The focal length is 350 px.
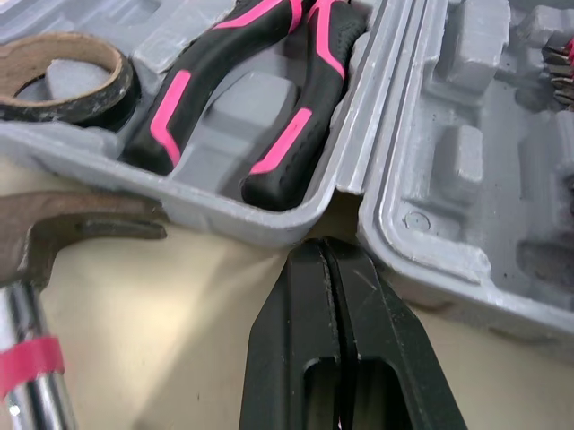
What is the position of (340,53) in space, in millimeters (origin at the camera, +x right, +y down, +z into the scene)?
(18, -56, 120)

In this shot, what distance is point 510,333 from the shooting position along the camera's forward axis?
3.55 inches

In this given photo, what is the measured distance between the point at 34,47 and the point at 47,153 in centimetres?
4.8

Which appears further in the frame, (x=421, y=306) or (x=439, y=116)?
(x=439, y=116)

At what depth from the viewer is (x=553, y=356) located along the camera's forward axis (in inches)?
3.44

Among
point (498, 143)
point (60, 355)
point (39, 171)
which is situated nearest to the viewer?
point (60, 355)

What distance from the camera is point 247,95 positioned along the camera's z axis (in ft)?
0.381

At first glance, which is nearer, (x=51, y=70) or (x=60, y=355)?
(x=60, y=355)

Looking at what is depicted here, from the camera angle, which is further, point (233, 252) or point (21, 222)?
point (233, 252)

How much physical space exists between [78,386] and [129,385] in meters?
0.012

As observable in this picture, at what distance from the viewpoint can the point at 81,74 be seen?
109 millimetres

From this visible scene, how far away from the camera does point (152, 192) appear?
3.34 inches

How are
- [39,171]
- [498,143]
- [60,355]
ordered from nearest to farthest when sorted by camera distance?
[60,355] < [39,171] < [498,143]

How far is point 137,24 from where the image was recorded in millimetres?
133

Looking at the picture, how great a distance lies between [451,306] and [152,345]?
0.241ft

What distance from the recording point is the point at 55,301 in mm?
90

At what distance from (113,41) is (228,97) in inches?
1.83

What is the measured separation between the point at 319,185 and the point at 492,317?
51 millimetres

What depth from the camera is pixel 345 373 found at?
2.32 inches

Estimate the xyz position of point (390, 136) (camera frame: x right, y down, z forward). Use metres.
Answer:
(0.028, -0.022, 0.097)

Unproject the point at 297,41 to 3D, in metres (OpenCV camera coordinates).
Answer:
(0.004, -0.069, 0.137)

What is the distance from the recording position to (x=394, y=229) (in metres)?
0.081
